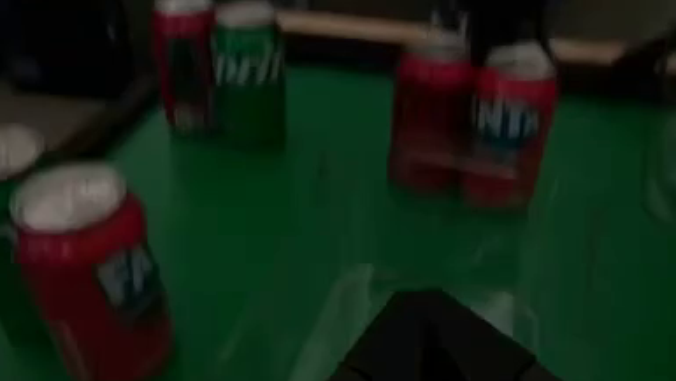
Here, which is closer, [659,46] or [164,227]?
[164,227]

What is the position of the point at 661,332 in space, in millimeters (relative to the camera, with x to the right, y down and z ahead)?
(225, 99, 379)

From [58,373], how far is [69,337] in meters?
0.062

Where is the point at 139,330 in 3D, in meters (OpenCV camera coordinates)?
(-0.112, 0.080, 0.323)

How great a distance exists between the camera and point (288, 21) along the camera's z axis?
0.833m

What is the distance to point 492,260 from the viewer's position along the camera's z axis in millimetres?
438

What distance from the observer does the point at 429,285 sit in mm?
428

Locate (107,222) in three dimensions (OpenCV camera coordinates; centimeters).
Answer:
(-11.4, 1.6, 28.6)

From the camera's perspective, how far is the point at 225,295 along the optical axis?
0.406 metres

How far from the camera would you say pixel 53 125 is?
7.618 ft

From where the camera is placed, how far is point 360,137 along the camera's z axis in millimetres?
588

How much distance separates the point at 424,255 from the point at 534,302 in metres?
0.090

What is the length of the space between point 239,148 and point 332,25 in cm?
34.4

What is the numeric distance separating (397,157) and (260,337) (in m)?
0.208

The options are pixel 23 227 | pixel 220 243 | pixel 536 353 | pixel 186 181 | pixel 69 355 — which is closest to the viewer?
pixel 23 227

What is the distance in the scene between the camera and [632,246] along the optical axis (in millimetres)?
453

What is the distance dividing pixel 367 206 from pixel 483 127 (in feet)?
0.390

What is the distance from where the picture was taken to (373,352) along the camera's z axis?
0.253 feet

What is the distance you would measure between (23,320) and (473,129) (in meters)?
0.347

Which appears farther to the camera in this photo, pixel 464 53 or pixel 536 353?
pixel 464 53

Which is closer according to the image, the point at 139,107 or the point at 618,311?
the point at 618,311

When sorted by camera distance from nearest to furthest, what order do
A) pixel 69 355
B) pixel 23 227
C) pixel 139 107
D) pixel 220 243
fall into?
1. pixel 23 227
2. pixel 69 355
3. pixel 220 243
4. pixel 139 107

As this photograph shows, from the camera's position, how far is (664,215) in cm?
48.9
